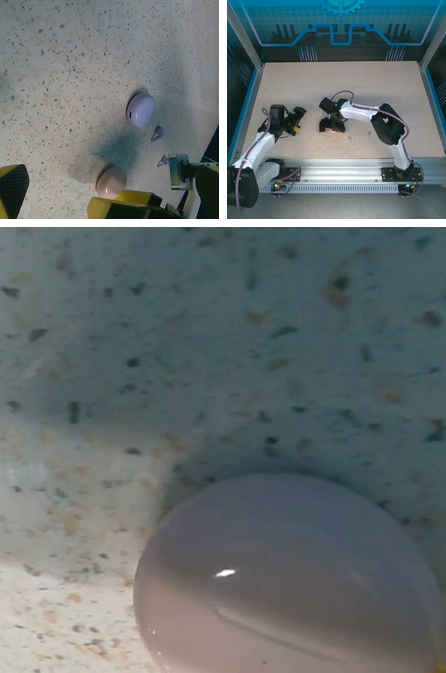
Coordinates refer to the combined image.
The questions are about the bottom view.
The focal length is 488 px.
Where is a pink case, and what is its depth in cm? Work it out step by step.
Position in the image: (292, 604)
Edge pixels: (135, 574), (441, 635)
Apparent size = sqrt((441 - 135)^2 + (635 - 574)^2) = 312 px
Actual size: about 5.0 cm
Depth = focal length * actual size / apparent size = 488 * 5.0 / 312 = 7.8 cm
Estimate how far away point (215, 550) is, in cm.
7.5
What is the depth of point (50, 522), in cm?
10.2
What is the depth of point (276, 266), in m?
0.067
